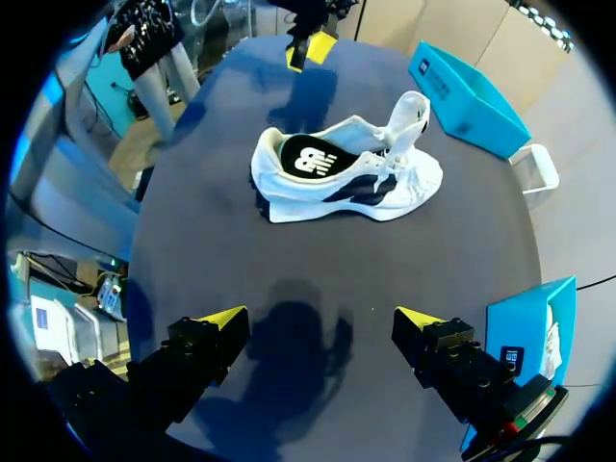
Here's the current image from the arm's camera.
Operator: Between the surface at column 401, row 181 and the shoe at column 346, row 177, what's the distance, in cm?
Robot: approx. 9.0 cm
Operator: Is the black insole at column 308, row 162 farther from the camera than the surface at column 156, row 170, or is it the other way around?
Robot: the surface at column 156, row 170
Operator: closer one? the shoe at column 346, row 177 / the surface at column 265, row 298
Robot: the shoe at column 346, row 177
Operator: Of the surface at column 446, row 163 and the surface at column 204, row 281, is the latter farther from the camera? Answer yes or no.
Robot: no
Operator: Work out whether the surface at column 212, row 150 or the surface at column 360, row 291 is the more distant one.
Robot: the surface at column 212, row 150
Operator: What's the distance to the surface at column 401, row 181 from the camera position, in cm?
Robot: approx. 24.7 cm
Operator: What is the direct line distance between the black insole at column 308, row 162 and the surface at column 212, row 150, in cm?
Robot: approx. 21.0 cm
